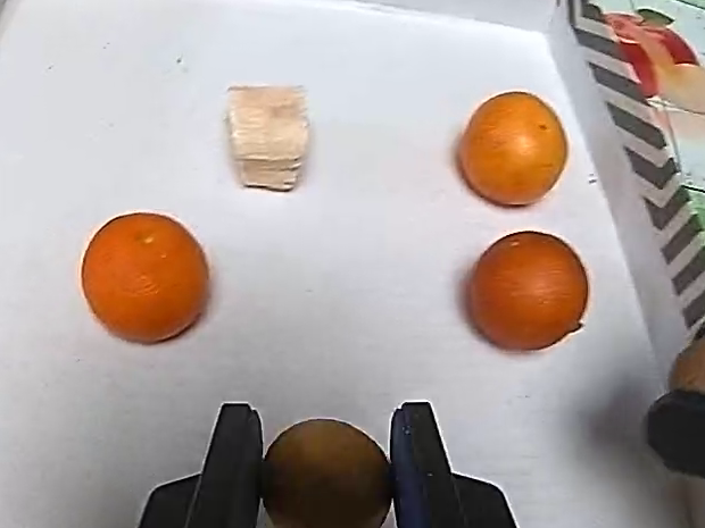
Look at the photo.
<question>When the round brown fruit at (329,491) is moved to the orange at (144,281), does it go right or left in the photo?</question>
<answer>Left</answer>
<question>Hey, in this wrist-cam shot, is the round brown fruit at (329,491) down or up from the orange at (144,281)?</question>
<answer>Down</answer>
<question>Is the orange at (144,281) too wide to be grasped by fingers that can open only to 69 millimeters? Reply YES or NO.</question>
<answer>NO</answer>
